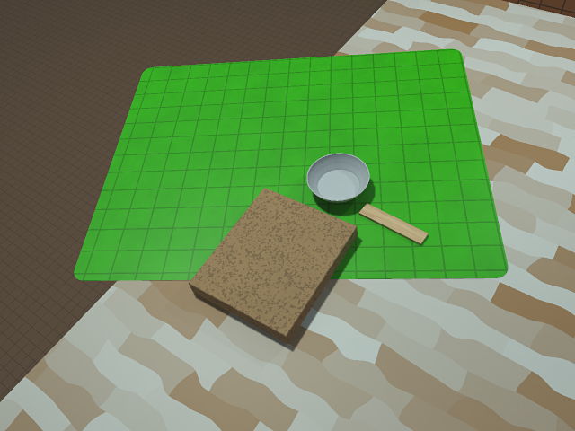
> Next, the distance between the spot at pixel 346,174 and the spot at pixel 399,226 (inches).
4
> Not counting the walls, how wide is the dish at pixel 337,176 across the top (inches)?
3
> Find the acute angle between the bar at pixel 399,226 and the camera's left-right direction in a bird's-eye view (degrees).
37
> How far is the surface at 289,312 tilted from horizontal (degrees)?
0
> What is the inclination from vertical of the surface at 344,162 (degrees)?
34
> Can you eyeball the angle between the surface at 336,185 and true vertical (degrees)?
90
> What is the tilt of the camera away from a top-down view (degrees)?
37
